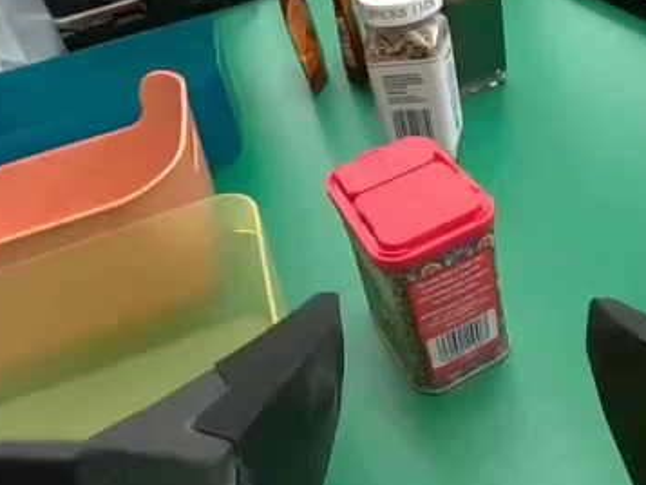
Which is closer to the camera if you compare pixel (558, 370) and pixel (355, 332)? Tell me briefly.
Pixel (558, 370), it seems.
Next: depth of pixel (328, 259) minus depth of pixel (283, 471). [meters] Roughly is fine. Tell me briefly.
About 0.25 m.
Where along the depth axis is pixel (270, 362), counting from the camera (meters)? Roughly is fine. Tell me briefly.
About 0.08 m from the camera.
